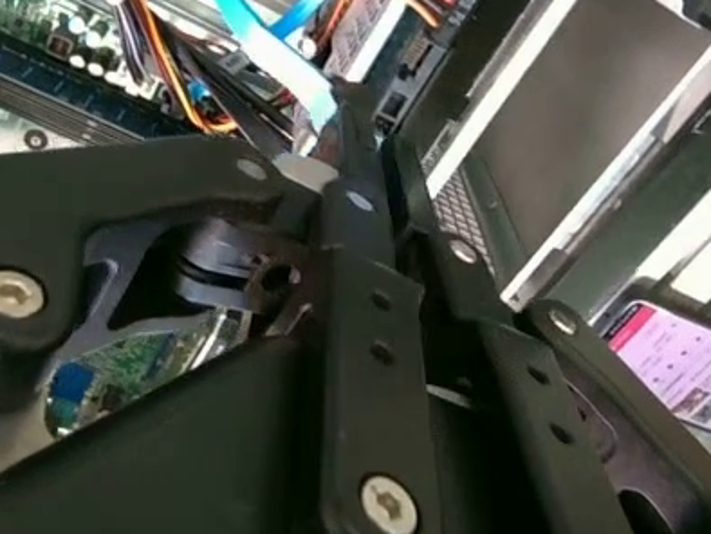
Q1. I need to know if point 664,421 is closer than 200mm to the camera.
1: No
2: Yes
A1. 2

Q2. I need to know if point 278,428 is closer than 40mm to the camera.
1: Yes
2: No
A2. 2

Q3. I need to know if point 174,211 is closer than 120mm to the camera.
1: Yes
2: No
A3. 1

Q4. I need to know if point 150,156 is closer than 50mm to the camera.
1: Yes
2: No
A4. 2

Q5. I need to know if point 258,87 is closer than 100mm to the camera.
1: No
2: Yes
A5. 1

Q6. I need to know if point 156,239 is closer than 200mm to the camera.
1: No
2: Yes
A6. 2

